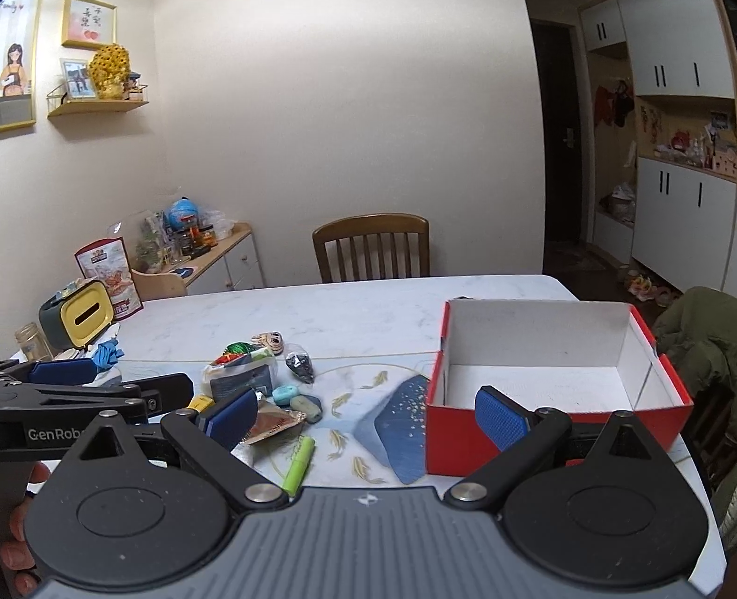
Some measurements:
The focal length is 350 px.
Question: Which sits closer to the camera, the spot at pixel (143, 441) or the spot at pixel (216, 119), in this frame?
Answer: the spot at pixel (143, 441)

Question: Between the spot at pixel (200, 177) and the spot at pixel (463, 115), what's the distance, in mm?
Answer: 1141 mm

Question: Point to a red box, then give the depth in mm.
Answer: (548, 364), 463 mm

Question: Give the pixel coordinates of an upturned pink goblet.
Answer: I can't spot any upturned pink goblet.

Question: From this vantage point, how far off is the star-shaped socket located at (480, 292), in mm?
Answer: No star-shaped socket in view, so I can't say.

